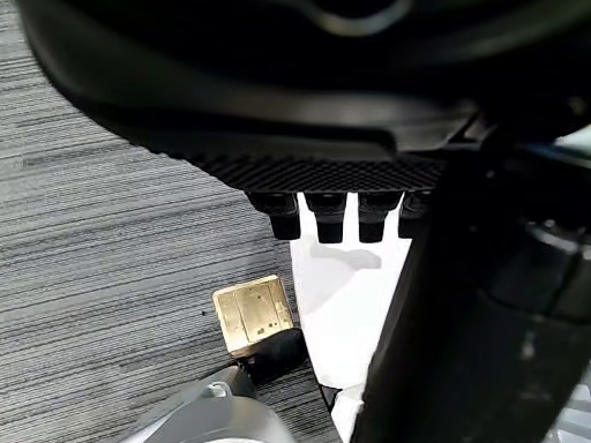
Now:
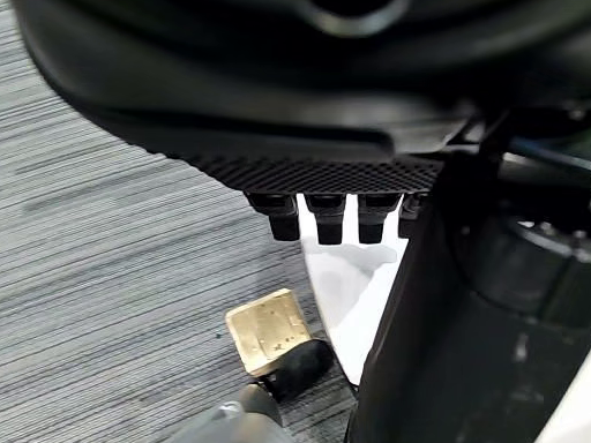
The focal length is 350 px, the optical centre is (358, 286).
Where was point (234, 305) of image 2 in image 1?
[223, 285]
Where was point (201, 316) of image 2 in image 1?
[189, 292]
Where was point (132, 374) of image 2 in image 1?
[115, 339]
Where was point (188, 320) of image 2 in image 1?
[175, 294]
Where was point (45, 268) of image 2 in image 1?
[39, 224]
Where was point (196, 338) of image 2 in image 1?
[182, 313]
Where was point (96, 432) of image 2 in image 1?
[74, 391]
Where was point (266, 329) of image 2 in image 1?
[250, 312]
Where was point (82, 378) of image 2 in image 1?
[66, 338]
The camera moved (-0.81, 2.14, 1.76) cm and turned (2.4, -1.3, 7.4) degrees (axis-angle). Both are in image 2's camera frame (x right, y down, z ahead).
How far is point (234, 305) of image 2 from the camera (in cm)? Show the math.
Match in image 1: (223, 285)
Lens distortion: small
With the camera's turn undone = (223, 285) rotated by (-2.4, 1.3, -7.4) degrees = (234, 316)
Parallax in y = 316 - 305 = 11 px
Pixels from centre = 316 - 286 = 30 px
Depth = (focal length * move down - pixels from centre * move ahead) / parallax = (350 * 2.14 - 30 * 1.76) / 11 = (749 - 52.8) / 11 = 696.2 / 11 = 63.3 cm
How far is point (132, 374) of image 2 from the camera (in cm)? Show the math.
Match in image 1: (115, 339)
Lens distortion: small
With the camera's turn undone = (115, 339) rotated by (-2.4, 1.3, -7.4) degrees = (134, 383)
Parallax in y = 383 - 374 = 9 px, too small to triangulate
Estimated depth ~ 57.7 cm
